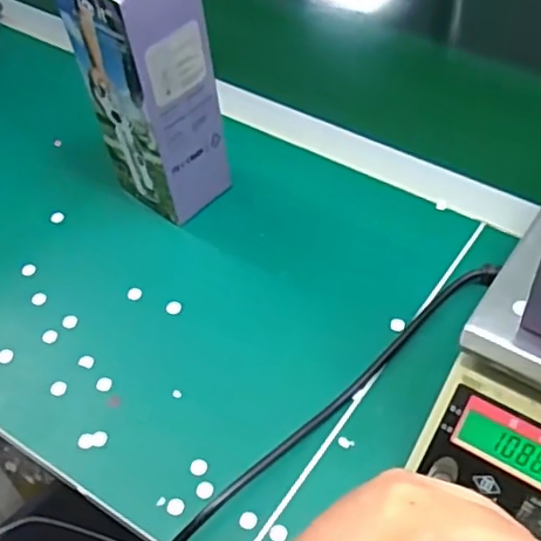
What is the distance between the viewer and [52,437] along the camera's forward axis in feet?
1.526

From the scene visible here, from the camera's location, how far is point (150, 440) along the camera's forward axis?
486 millimetres

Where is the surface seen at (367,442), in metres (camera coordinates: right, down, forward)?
(0.065, 0.115, 0.459)

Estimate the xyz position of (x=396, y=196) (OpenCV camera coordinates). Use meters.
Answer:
(0.108, -0.063, 0.608)

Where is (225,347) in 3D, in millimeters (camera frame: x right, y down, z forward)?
(-35, 60, 543)

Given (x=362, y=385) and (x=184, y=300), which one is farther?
(x=184, y=300)

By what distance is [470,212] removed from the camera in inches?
22.80

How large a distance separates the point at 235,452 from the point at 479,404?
199mm

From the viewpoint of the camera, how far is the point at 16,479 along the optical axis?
0.813 meters

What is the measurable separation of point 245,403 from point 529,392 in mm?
224

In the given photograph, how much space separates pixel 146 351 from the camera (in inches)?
20.23

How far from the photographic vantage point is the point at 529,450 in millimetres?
391

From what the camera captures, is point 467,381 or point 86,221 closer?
point 467,381

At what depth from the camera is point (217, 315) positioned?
55.0 centimetres

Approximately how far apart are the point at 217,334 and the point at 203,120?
0.164 metres

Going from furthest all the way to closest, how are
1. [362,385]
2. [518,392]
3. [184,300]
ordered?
[184,300]
[362,385]
[518,392]

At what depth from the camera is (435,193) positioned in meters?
0.598

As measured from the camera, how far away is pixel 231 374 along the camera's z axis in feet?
1.758

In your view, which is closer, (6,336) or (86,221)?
(6,336)

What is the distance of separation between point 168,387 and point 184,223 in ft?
0.489

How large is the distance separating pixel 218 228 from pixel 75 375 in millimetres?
169

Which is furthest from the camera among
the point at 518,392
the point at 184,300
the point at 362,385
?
the point at 184,300

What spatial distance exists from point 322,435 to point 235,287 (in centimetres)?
15.9
